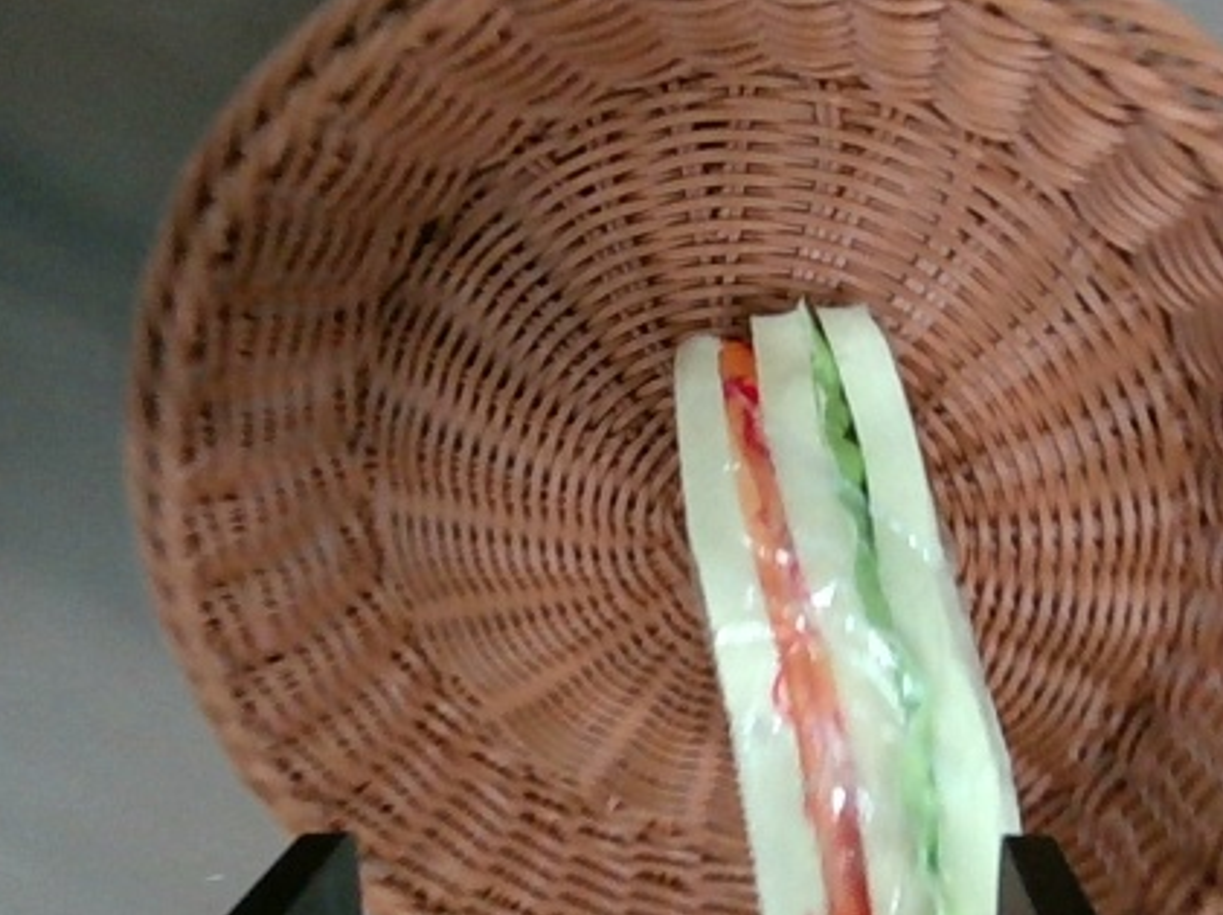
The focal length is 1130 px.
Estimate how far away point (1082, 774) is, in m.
0.302
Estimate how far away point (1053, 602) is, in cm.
28.5
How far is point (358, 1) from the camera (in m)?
0.216
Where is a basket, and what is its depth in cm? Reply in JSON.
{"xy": [631, 114], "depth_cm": 25.6}
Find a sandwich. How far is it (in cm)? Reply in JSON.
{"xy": [875, 791], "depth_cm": 20.9}
